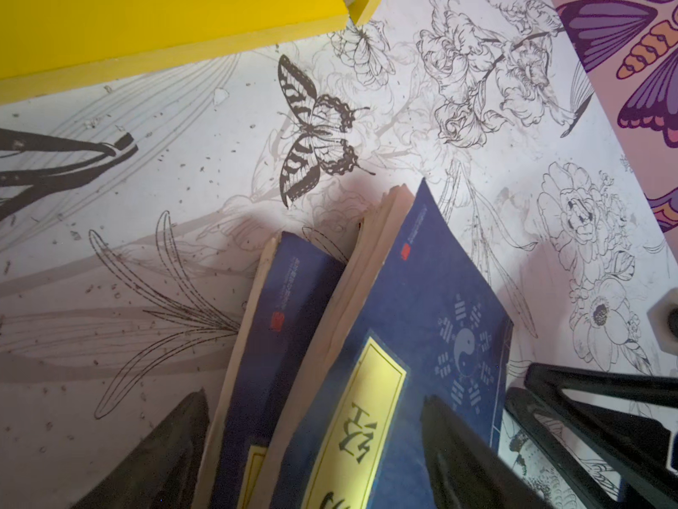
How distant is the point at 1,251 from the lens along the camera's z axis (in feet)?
0.333

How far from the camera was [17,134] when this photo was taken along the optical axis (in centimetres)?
10.9

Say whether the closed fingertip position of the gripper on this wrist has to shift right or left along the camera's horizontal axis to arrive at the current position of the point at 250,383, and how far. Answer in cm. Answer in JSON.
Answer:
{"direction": "left", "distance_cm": 2.3}

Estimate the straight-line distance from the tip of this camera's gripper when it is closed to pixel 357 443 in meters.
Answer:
0.023

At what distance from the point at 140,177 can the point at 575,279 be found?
33.1cm

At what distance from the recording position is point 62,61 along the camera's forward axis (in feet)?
0.369

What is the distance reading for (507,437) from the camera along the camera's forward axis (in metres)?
0.200

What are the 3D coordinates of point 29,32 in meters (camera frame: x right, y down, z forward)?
(-0.134, -0.090, 0.108)

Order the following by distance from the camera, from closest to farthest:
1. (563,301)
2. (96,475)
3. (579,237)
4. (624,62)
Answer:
1. (96,475)
2. (563,301)
3. (579,237)
4. (624,62)

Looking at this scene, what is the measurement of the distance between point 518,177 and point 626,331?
166 millimetres

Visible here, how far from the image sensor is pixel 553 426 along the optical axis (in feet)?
0.713

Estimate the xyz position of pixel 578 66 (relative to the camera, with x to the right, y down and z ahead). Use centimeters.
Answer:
(26.6, -19.8, 34.4)

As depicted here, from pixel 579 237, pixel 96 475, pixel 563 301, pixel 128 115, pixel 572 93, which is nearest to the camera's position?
pixel 96 475

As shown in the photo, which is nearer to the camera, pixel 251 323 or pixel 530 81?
pixel 251 323

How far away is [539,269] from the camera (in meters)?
0.247

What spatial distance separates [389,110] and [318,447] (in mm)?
196

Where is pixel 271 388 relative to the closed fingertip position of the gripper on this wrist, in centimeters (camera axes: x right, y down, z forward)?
(-1.6, -0.2, 1.2)

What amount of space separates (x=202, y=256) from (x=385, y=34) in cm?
20.6

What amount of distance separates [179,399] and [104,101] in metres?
0.136

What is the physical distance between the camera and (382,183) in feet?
0.629

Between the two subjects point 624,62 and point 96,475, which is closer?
point 96,475

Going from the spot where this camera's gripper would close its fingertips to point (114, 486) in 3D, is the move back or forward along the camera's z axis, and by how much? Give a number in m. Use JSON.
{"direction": "back", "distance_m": 0.039}

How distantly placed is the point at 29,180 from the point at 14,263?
0.110 ft

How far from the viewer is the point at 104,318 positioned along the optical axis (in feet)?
0.372

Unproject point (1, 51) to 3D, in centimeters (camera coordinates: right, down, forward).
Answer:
(-13.9, -7.9, 10.3)

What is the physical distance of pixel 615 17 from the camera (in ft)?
1.177
